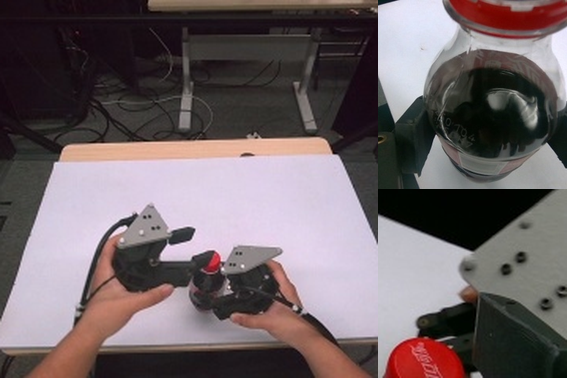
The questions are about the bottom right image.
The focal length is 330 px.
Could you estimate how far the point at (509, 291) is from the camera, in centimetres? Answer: approx. 13.9 centimetres
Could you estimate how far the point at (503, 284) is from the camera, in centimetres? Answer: approx. 14.0 centimetres
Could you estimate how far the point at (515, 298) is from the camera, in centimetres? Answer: approx. 13.7 centimetres
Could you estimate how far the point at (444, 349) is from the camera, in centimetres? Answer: approx. 13.9 centimetres
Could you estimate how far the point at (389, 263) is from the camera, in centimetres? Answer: approx. 48.8 centimetres
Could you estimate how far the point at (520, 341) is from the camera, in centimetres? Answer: approx. 9.2 centimetres
